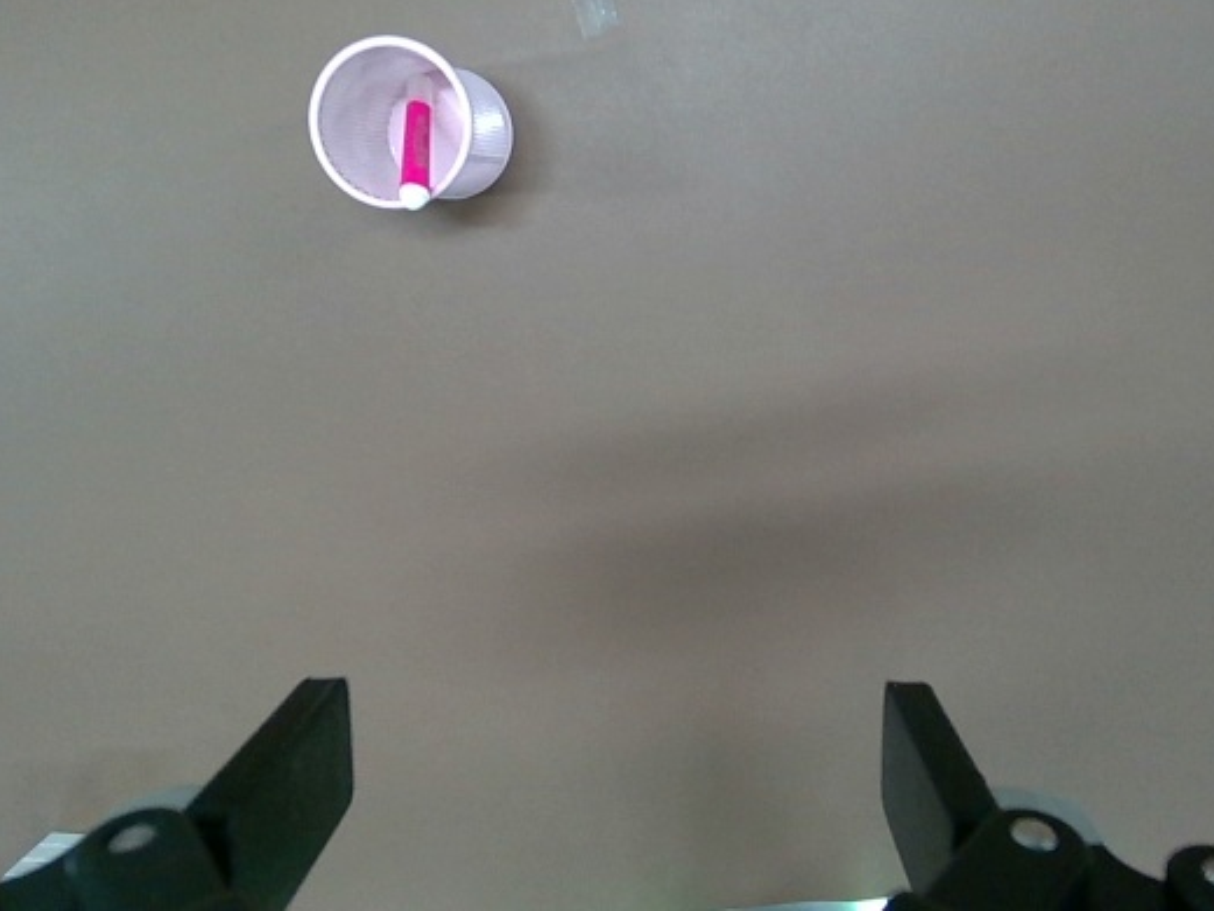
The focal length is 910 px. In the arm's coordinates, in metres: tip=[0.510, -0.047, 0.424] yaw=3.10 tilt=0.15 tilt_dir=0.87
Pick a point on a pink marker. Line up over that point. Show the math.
Pink marker: pixel (419, 115)
Spot straight below the gripper: (721, 321)
Gap right in the image ≈ -0.174 m
Gap up in the image ≈ 0.131 m
Image right, in the arm's axes = (cos(yaw), sin(yaw)) = (cos(3.10), sin(3.10)) = (-0.999, 0.042)
Image up, in the arm's axes = (-sin(yaw), cos(yaw)) = (-0.042, -0.999)
Move = gap right · image right + gap up · image up = -0.174 · (-0.999, 0.042) + 0.131 · (-0.042, -0.999) = (0.168, -0.138) m
New position = tip + move = (0.510, -0.047) + (0.168, -0.138) = (0.678, -0.185) m
Distance to move = √(0.168² + (-0.138)²) = 0.217 m
Lined up before moving (within 0.02 m)? 0.217 ≥ 0.02, so no
